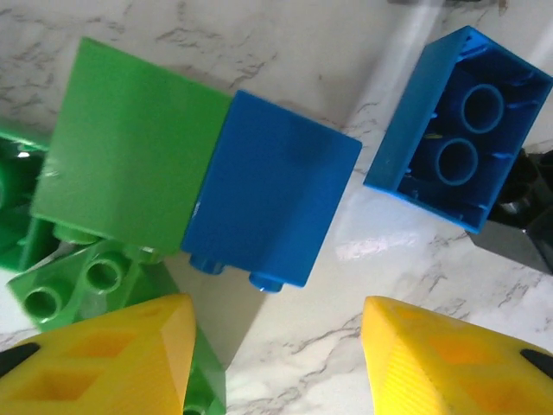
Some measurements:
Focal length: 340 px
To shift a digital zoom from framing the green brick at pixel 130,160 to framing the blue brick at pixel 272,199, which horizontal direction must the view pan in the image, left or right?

Right.

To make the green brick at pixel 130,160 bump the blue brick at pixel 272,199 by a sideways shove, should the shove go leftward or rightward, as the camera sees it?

Rightward.

